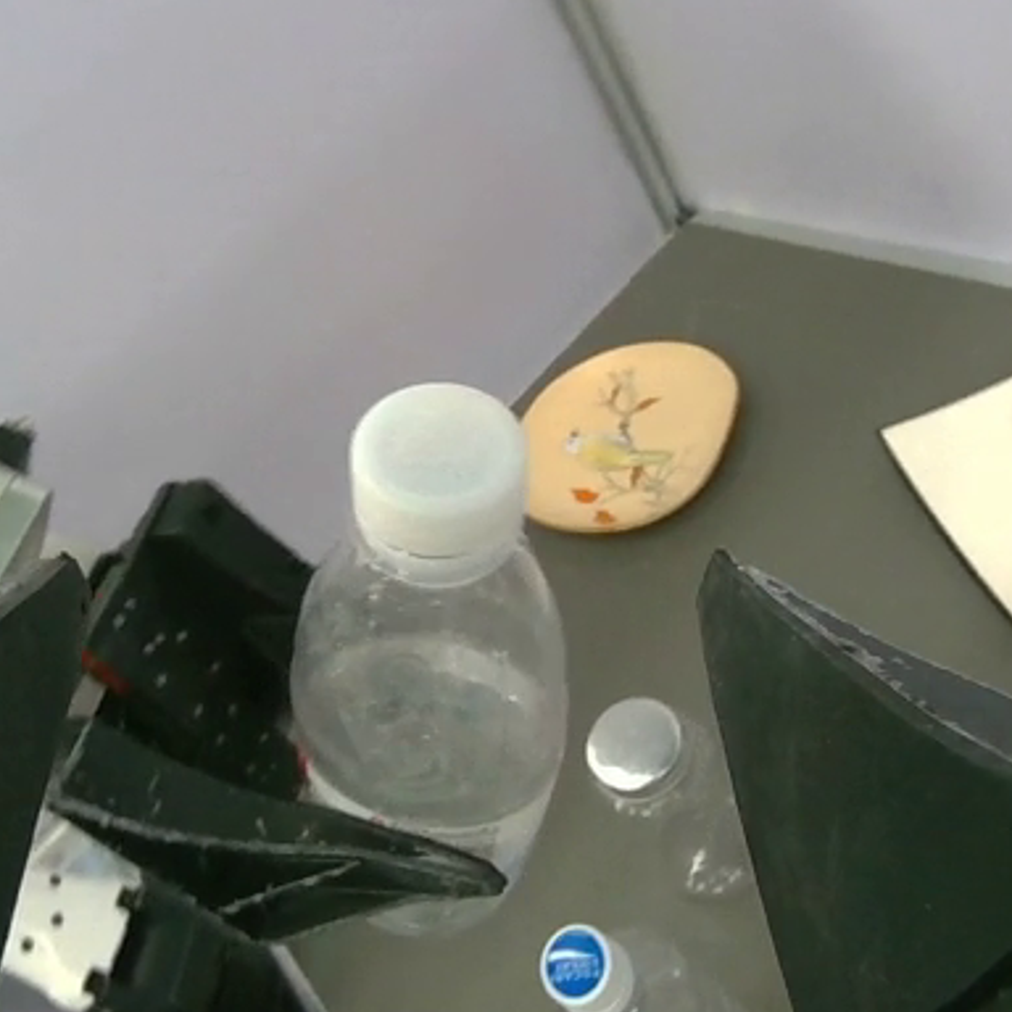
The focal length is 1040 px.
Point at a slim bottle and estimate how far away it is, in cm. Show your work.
Position in the image: (428, 673)
Endpoints: (312, 582), (563, 656)
Apparent size = sqrt((563 - 312)**2 + (656 - 582)**2) = 262 px
Actual size ~ 5.9 cm
Distance = focal length * actual size / apparent size = 1040 * 5.9 / 262 = 23.4 cm
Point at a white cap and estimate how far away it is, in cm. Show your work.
Position in the image: (438, 449)
Endpoints: (351, 470), (525, 470)
Apparent size = 525 - 351 = 174 px
Actual size ~ 3.0 cm
Distance = focal length * actual size / apparent size = 1040 * 3.0 / 174 = 17.9 cm
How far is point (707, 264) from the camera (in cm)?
96.2
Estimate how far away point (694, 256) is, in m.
0.981
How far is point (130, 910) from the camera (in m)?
0.591
